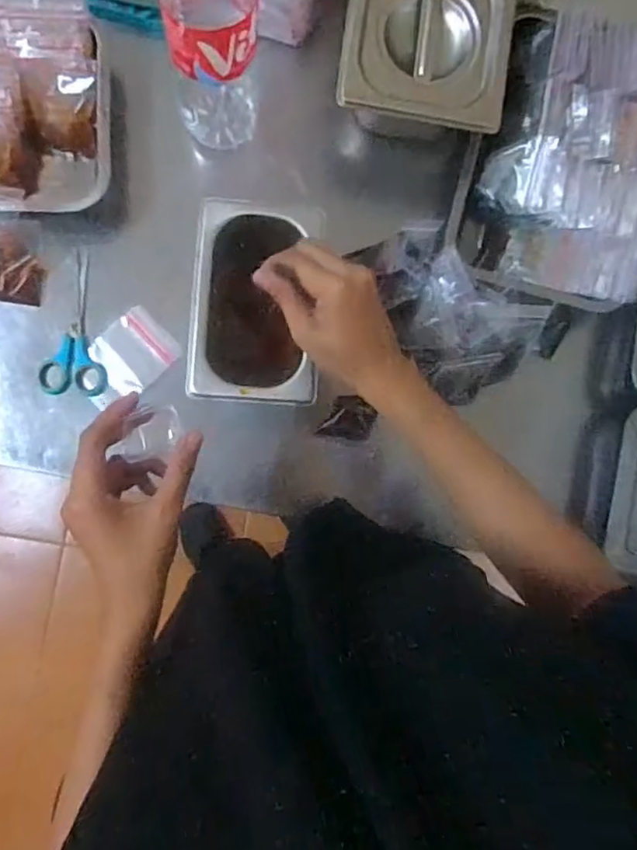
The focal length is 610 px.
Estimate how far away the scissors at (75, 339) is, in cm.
64.8
